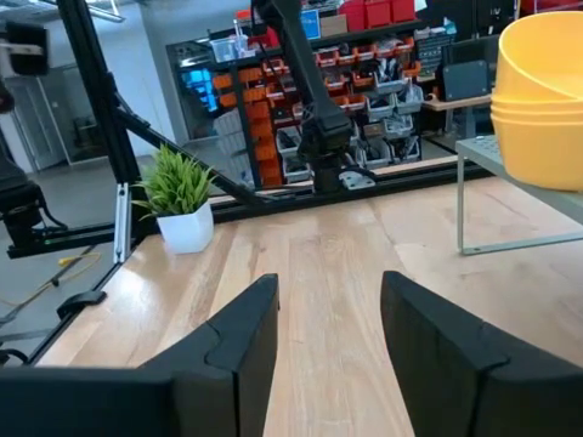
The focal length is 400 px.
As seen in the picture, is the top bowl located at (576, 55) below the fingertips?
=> No.
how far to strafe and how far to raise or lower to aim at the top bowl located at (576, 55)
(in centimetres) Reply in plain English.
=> Adjust 19.4cm right and 6.8cm up.
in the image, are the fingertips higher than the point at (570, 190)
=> No.
